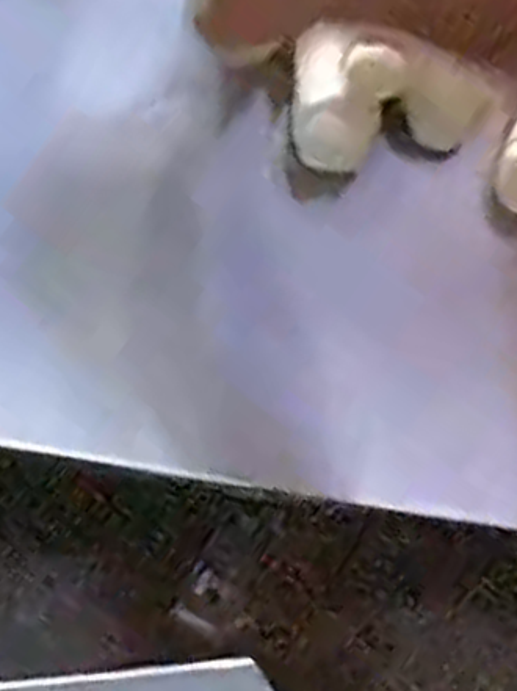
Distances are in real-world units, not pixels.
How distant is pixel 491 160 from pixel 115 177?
20.1 centimetres

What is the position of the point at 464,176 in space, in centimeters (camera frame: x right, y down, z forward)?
(11.1, -9.1, 64.9)

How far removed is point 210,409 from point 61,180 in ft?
0.449

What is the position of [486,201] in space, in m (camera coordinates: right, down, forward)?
(0.124, -0.078, 0.650)

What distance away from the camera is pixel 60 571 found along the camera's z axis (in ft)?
1.791

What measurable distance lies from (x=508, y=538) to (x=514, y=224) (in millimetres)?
187

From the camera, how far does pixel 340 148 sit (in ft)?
2.125

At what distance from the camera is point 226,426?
24.12 inches

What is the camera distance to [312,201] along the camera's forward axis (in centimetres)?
64.7

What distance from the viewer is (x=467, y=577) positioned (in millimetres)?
542

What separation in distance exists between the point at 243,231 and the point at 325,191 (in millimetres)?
50

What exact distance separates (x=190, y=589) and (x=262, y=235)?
0.198 m

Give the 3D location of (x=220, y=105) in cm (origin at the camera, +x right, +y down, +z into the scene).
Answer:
(-2.0, -12.6, 63.9)

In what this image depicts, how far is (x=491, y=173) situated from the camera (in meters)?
0.649

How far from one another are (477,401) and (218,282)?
0.497 ft

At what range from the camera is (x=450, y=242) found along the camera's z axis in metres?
0.652

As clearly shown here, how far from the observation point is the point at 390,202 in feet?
2.140

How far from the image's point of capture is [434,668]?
1.743 feet
